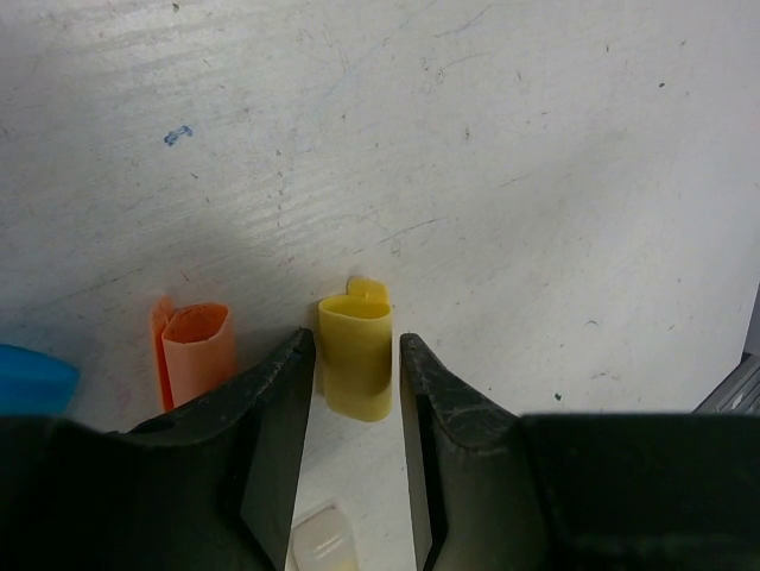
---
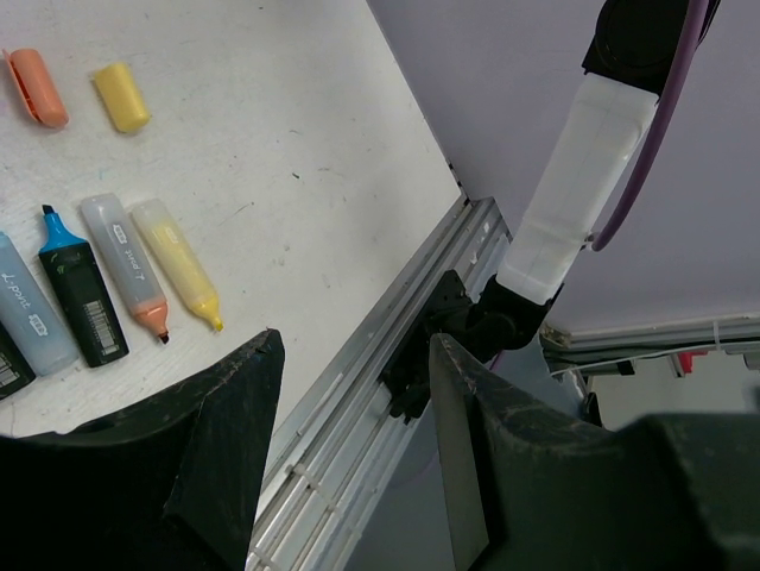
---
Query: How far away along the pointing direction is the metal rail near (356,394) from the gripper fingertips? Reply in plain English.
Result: Along the gripper's pointing direction, the metal rail near (356,394) lies ahead of the fingertips by 12.6 cm.
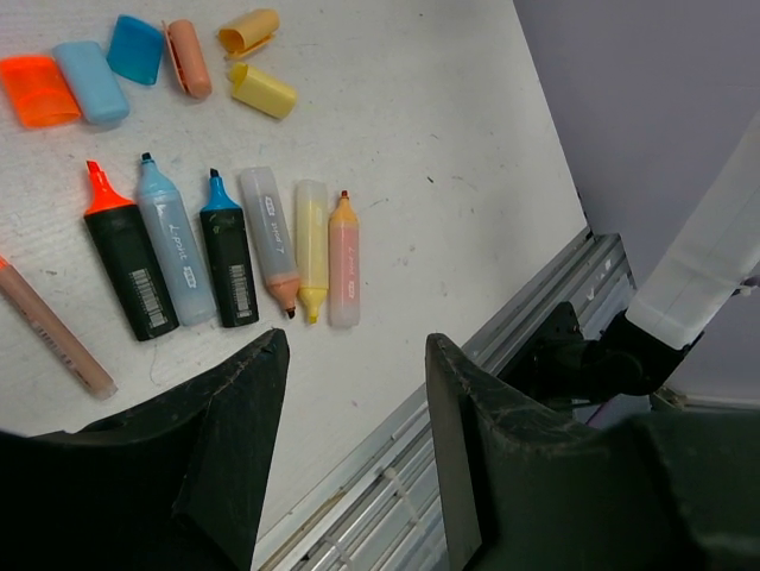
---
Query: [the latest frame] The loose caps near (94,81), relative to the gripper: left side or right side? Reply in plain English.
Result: Compared with the jaws, the loose caps near (94,81) is off to the left.
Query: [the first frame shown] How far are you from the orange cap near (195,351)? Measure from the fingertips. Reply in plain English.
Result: Measured at the fingertips, my distance to the orange cap near (195,351) is 5.4 cm.
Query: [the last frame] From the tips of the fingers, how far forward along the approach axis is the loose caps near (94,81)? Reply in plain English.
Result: The loose caps near (94,81) lies ahead of the gripper tips, along the gripper axis, by 15.8 cm.
